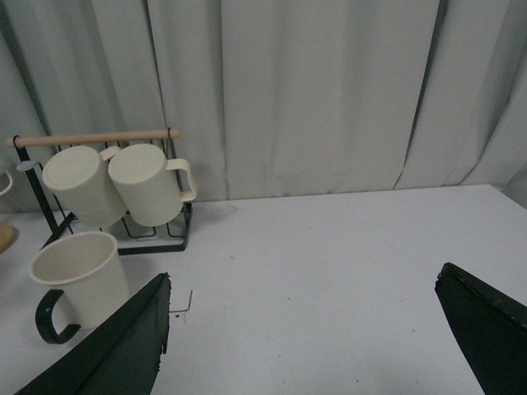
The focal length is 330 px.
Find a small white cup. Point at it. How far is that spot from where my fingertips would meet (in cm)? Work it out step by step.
Where the fingertips would meet: pixel (289, 275), depth: about 10.0 cm
Small white cup: pixel (76, 173), depth: about 42.3 cm
Ahead = object depth - fingertip depth = 42.3 - 10.0 = 32.3 cm
Right of the fingertips: about -25.2 cm
Down from the fingertips: about -5.9 cm
Distance = sqrt(ahead^2 + right^2 + down^2) = sqrt(32.3^2 + (-25.2)^2 + (-5.9)^2) = 41.4 cm
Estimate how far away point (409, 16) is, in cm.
46.5
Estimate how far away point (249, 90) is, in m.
0.514
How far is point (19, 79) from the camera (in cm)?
48.9
